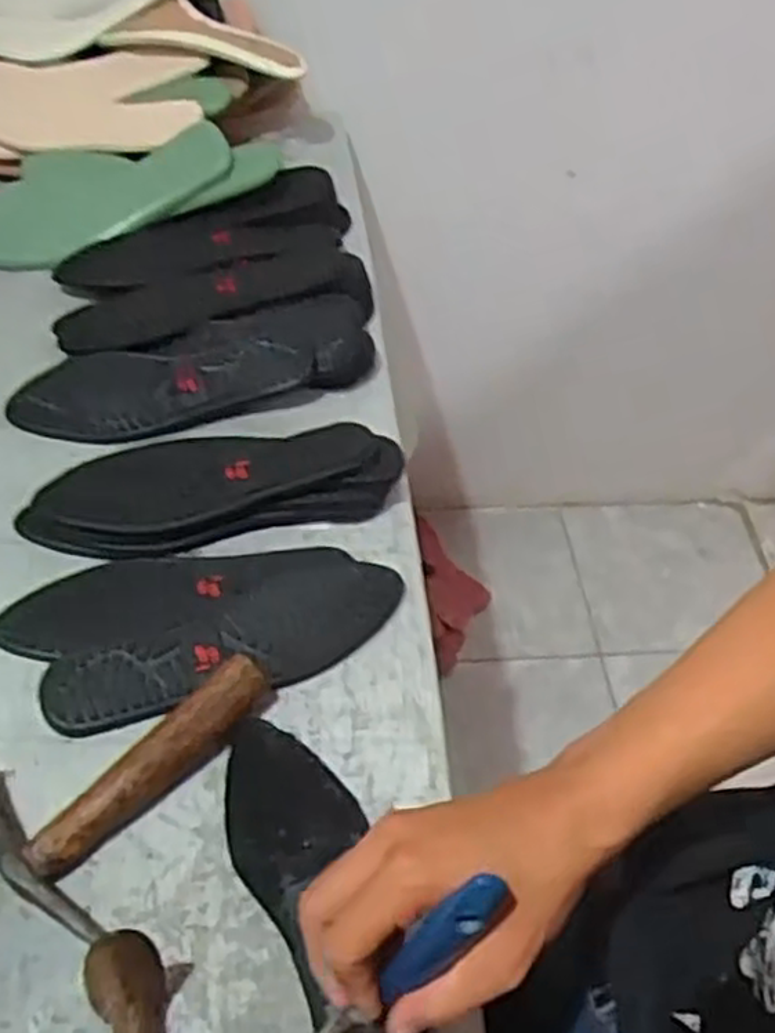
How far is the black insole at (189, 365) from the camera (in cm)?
76.7
